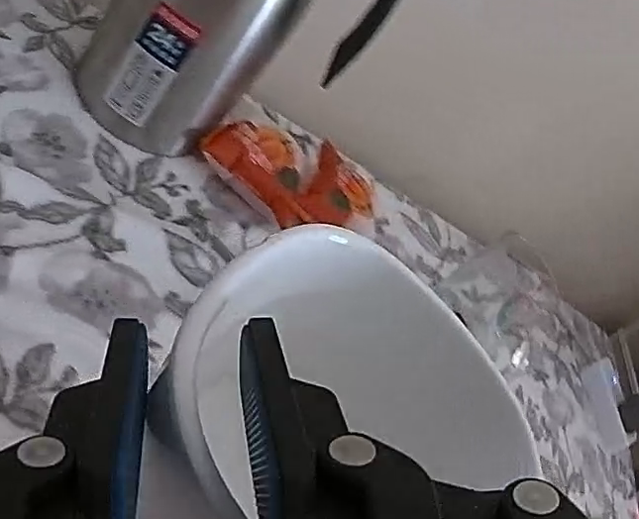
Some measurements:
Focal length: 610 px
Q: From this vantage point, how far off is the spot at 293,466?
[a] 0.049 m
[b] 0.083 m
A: b
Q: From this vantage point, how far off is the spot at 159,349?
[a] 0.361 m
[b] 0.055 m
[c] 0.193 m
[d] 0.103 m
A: a
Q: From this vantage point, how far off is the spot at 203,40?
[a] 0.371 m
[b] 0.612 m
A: a
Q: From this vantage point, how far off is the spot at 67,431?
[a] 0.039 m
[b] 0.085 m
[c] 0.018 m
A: b
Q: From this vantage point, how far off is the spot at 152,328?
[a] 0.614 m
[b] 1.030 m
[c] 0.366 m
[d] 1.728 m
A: c
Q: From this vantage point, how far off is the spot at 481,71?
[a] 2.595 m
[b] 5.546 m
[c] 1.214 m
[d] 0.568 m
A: d
